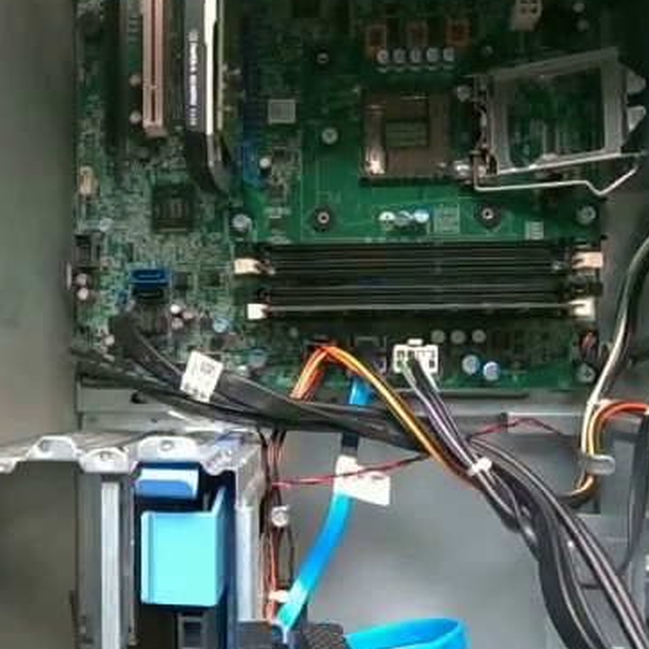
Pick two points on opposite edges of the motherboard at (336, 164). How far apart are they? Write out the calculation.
Actual size ≈ 24.7 cm
Edge pixels: (79, 161), (629, 169)
Size in pixels = √((629 − 79)² + (169 − 161)²) = 550 px
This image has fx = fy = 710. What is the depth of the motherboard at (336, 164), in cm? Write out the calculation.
Depth = focal length × actual size / size in pixels = 710 × 24.7 / 550 = 31.9 cm
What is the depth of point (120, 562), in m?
0.208
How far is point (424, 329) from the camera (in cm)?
32.0
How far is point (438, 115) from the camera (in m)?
0.323
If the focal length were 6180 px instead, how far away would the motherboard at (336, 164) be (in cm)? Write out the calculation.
Depth = focal length × actual size / size in pixels = 6180 × 24.7 / 550 = 277.5 cm
